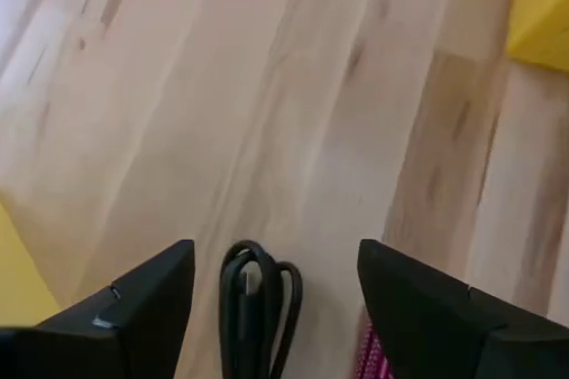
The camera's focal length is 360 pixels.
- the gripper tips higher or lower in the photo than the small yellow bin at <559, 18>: lower
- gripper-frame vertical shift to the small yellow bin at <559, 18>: 3.0 in up
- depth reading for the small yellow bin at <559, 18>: 6.5 in
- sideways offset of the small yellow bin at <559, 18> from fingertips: 5.1 in right
